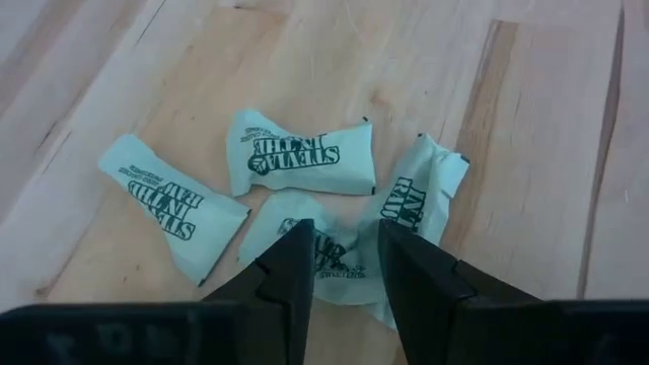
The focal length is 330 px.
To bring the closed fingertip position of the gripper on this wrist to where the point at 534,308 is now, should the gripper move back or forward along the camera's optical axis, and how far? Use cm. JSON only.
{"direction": "back", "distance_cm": 6.9}

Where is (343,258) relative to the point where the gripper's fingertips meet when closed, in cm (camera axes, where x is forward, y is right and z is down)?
(0.1, -0.4, 0.7)

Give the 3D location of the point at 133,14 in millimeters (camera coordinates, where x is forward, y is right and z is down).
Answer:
(180, -103, -91)

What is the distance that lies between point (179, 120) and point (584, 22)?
0.168 metres

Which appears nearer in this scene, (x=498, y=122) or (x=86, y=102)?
(x=498, y=122)

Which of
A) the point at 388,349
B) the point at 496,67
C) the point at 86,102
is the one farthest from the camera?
the point at 86,102

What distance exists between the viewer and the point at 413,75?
131 millimetres

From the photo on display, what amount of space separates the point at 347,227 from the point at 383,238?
18 mm

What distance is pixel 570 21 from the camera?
12.6 cm

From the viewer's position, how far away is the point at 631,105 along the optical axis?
0.110 metres

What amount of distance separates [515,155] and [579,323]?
0.089m

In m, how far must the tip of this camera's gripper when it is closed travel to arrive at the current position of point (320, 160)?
0.029

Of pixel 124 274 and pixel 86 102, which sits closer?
pixel 124 274

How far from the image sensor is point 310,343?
105mm

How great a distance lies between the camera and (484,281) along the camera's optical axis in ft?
0.215

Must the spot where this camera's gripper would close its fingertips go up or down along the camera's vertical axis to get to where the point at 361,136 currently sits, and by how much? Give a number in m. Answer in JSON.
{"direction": "up", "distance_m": 0.035}

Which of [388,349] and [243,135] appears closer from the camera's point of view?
[388,349]

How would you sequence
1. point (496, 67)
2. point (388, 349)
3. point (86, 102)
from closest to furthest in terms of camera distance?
point (388, 349) < point (496, 67) < point (86, 102)

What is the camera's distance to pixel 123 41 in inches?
6.85

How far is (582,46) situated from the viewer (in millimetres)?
121

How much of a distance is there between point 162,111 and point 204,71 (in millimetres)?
27

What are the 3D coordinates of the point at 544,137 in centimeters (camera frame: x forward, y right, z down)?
(11.2, 7.6, -1.5)

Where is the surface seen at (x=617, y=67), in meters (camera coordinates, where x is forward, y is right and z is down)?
(0.116, 0.104, -0.040)

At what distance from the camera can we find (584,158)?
0.352 feet

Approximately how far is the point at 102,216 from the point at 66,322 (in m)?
0.122

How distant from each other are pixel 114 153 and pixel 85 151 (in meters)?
0.039

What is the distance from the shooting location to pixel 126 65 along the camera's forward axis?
16.7 centimetres
